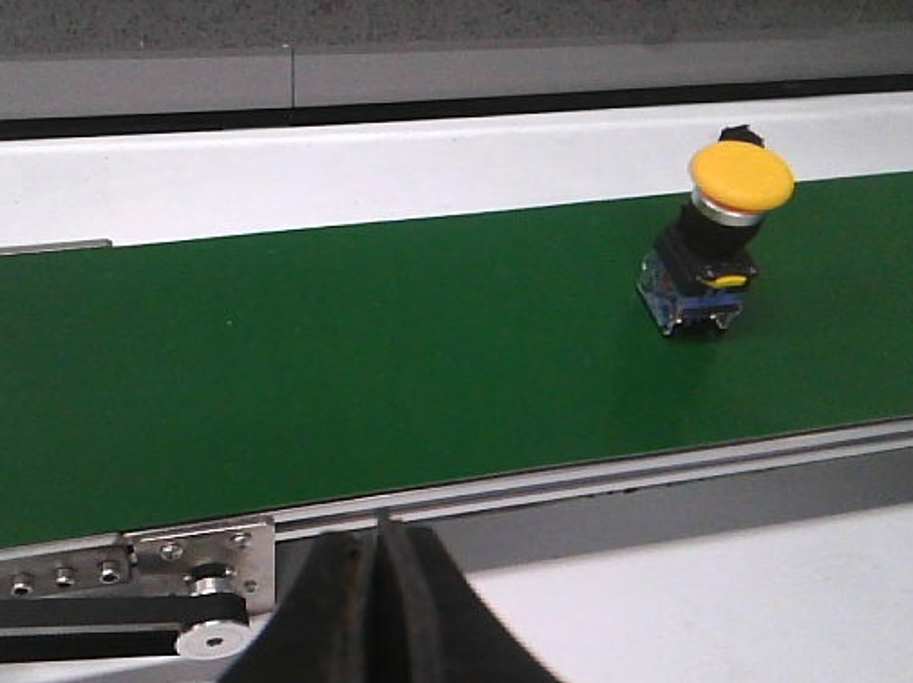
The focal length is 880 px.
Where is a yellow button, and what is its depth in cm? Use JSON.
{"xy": [740, 176], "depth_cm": 33.1}
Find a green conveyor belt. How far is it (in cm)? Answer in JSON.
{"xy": [158, 383], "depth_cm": 35.0}
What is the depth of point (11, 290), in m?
0.378
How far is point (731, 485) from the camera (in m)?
0.420
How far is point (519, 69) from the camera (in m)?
0.589
